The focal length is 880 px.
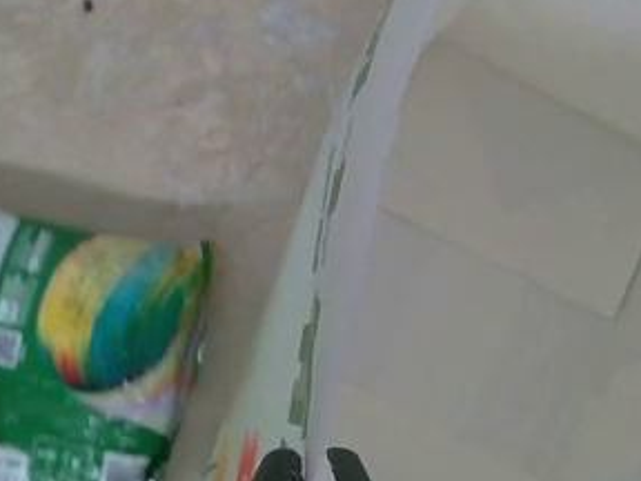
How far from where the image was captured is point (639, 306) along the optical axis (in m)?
0.334

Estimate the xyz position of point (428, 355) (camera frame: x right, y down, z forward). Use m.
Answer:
(0.041, 0.043, 0.336)

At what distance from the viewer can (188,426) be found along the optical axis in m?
0.336

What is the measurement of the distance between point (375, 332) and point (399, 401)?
2.7cm

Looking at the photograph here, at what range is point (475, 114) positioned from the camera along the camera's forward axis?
1.114 ft

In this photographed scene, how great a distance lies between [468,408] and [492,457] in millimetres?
21

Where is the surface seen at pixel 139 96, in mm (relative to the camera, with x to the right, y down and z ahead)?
(-72, -57, 343)

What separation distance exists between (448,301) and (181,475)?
0.121 m

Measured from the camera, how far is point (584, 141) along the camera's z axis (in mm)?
340

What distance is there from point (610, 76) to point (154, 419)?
0.664 ft

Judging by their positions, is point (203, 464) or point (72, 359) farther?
point (203, 464)

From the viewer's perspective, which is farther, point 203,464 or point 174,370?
point 203,464

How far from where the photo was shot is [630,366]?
1.085ft

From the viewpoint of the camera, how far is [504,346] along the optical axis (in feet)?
1.105

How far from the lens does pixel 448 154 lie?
339 mm

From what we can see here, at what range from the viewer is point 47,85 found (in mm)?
343

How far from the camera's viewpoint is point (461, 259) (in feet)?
1.108

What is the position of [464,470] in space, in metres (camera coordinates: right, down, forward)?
(0.054, 0.087, 0.336)

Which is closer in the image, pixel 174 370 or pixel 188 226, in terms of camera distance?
pixel 174 370

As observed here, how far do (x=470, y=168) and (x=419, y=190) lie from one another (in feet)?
0.071

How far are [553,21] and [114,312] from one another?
0.595ft
